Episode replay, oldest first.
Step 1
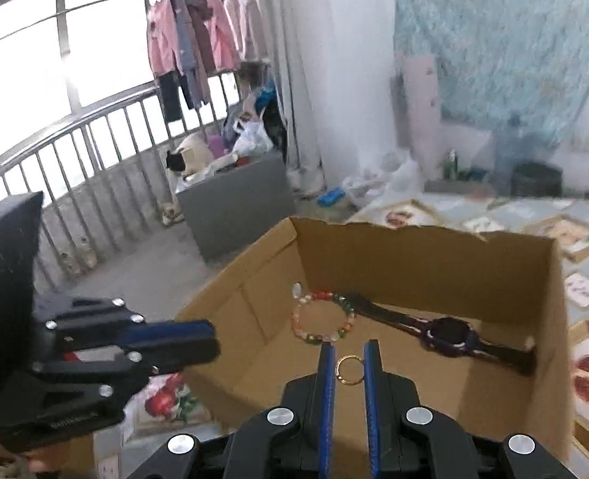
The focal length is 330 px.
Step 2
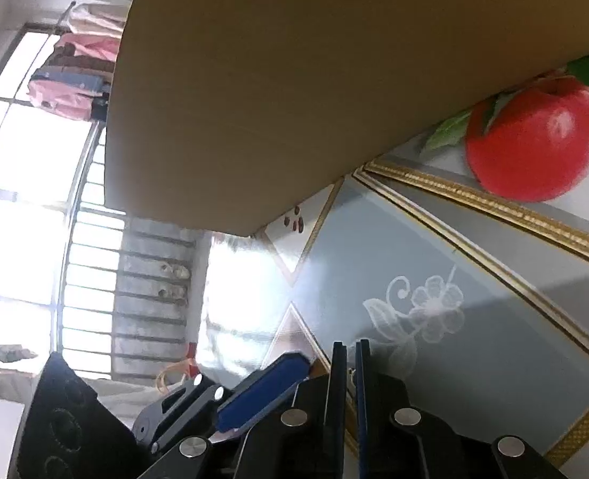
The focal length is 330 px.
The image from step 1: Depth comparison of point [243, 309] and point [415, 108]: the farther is point [415, 108].
